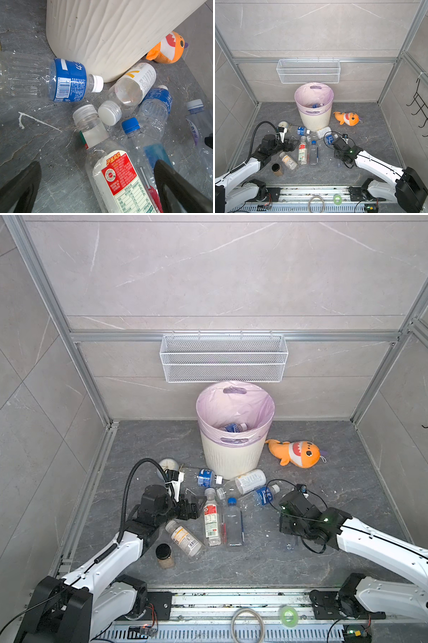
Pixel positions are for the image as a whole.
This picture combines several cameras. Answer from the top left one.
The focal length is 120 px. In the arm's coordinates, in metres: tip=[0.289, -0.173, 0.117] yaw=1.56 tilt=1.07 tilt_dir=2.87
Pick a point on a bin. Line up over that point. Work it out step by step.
Bin: at (112, 33)
Spot straight below the gripper: (66, 174)
Offset right in the picture ≈ 0.015 m
Offset up in the picture ≈ 0.157 m
Picture right, in the arm's axes = (cos(yaw), sin(yaw)) = (cos(1.56), sin(1.56)) = (0.011, 1.000)
Picture up, in the arm's axes = (-sin(yaw), cos(yaw)) = (-1.000, 0.011)
Move = offset right × picture right + offset up × picture up = 0.015 × (0.011, 1.000) + 0.157 × (-1.000, 0.011) = (-0.157, 0.017) m
New position = tip + move = (0.289, -0.173) + (-0.157, 0.017) = (0.132, -0.156) m
Length of the move = √((-0.157)² + 0.017²) = 0.158 m
Lined up to begin with (within 0.02 m)? 0.158 ≥ 0.02, so no
